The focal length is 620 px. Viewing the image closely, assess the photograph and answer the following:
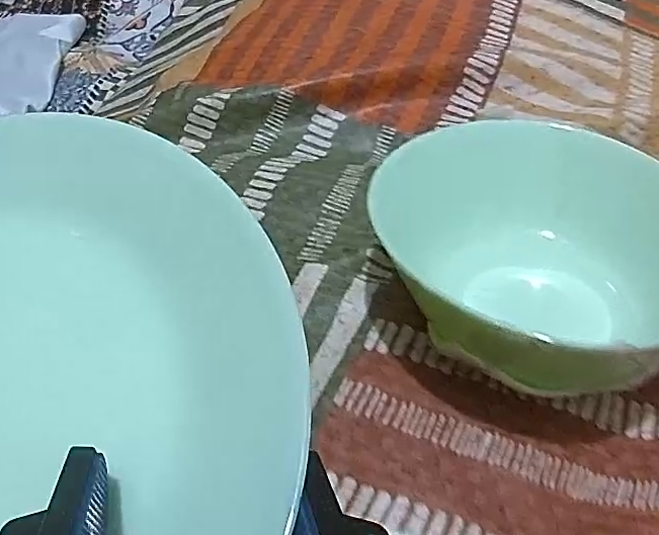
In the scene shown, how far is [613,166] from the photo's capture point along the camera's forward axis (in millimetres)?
259

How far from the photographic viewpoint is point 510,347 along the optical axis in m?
0.19

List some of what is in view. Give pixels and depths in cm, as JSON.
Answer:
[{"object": "tilted green plate", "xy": [3, 356], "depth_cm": 13.7}]

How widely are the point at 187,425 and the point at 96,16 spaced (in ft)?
2.90

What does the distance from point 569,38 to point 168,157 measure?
0.34m

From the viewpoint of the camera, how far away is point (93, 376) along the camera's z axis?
0.13m

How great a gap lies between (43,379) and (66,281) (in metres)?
0.03

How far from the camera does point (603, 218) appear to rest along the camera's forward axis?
258mm

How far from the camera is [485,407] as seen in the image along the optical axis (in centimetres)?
21.8

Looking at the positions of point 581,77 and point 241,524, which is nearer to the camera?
point 241,524

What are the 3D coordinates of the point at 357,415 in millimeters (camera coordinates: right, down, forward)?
(11, 52, 218)

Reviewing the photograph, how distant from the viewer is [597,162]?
0.26 m

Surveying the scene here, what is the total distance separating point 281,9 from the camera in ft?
1.39

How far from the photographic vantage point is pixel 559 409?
0.713 feet

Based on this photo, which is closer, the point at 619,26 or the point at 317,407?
the point at 317,407

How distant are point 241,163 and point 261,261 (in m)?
0.21

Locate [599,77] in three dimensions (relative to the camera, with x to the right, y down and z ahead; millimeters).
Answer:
(179, -122, 365)

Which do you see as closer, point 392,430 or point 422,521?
point 422,521
